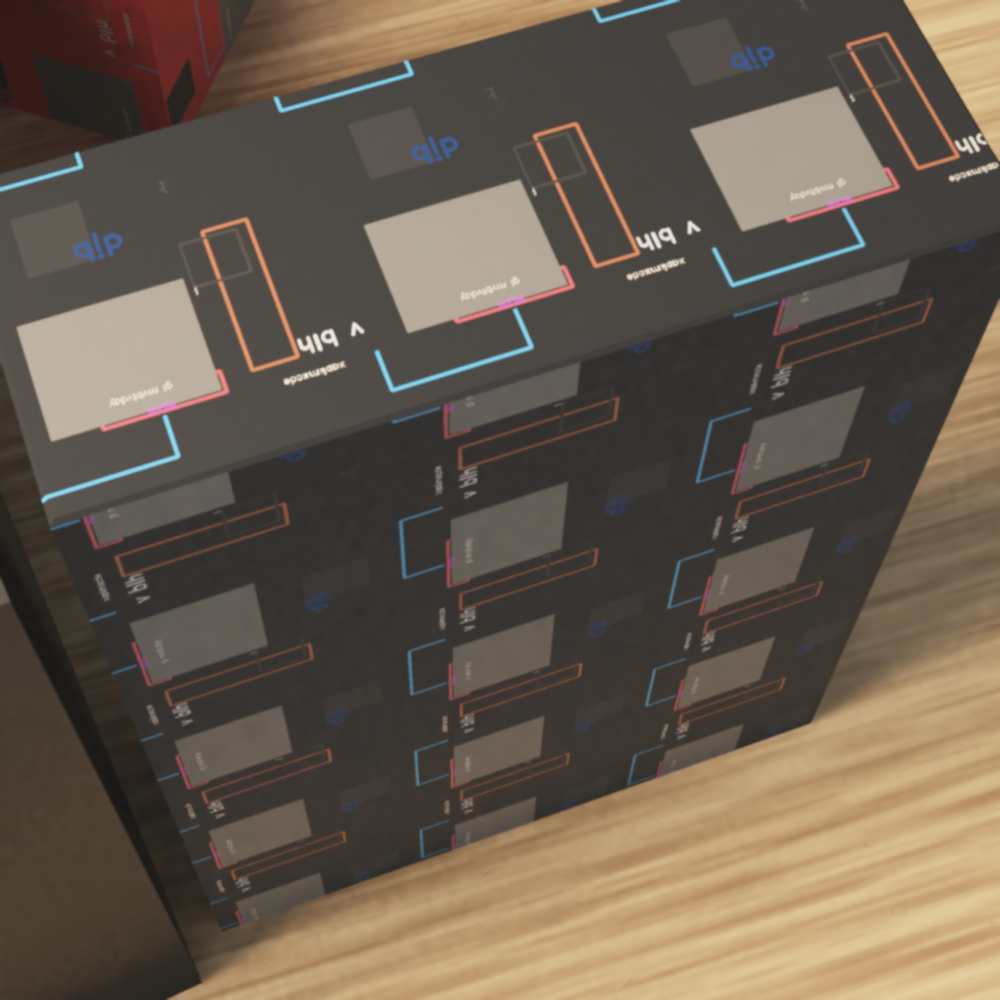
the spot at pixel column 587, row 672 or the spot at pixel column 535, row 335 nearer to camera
the spot at pixel column 535, row 335
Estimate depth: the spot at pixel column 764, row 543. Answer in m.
roughly 0.376 meters
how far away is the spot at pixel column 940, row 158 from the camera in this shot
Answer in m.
roughly 0.304 meters
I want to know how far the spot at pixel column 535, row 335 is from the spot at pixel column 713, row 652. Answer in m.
roughly 0.149 meters
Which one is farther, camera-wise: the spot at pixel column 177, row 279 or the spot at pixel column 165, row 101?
the spot at pixel column 165, row 101
